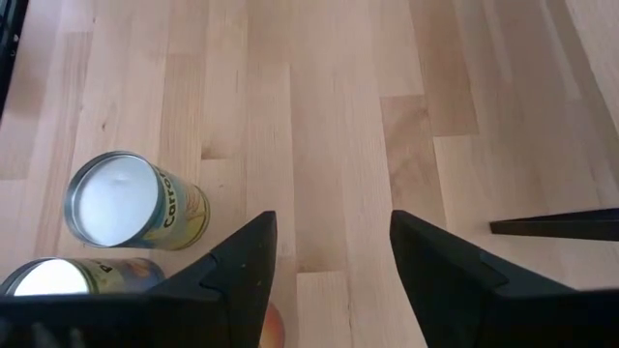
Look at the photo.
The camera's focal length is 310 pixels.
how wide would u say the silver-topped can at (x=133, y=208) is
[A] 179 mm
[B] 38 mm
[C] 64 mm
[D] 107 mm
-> C
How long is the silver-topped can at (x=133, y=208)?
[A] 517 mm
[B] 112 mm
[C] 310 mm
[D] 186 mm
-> B
